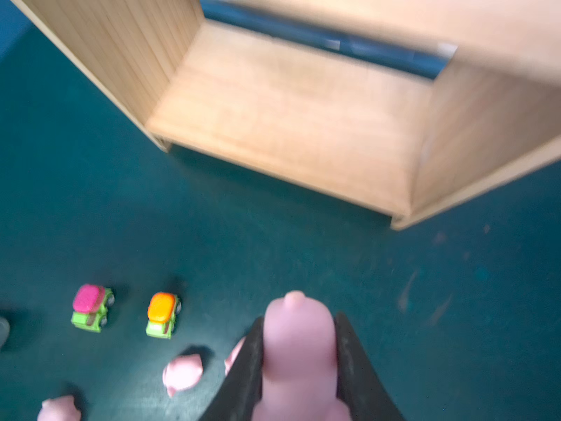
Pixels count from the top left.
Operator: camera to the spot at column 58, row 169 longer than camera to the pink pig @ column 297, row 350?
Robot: yes
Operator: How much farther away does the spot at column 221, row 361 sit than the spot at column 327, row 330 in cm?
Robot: Around 23.5 cm deeper.
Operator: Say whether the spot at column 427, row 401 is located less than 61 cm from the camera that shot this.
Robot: yes
